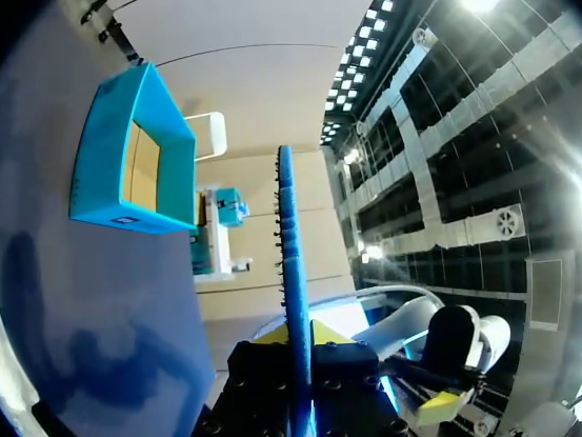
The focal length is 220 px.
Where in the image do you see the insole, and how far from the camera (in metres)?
(289,282), 0.075 metres

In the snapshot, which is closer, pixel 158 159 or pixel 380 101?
pixel 158 159

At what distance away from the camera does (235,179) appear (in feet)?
8.487

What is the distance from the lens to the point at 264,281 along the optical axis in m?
2.147

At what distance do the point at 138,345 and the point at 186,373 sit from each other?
0.967 feet

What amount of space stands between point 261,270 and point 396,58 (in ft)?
17.750

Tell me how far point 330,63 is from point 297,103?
637 mm

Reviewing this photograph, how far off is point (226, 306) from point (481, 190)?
4.318 m

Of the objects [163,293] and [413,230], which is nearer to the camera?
[163,293]

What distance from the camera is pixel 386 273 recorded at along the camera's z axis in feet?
18.478

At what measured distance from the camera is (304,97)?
2180mm

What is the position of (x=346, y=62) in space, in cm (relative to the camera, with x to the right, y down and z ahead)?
(122.1, -370.5, 419.1)

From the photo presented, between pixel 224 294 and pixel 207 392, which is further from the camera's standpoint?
pixel 224 294

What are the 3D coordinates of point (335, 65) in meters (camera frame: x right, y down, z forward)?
(0.393, -1.489, 1.758)

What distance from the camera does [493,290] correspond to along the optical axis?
8.507 feet

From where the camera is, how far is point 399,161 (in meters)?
4.722

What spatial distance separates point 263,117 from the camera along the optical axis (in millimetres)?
2423

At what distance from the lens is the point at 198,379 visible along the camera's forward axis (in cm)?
63.1
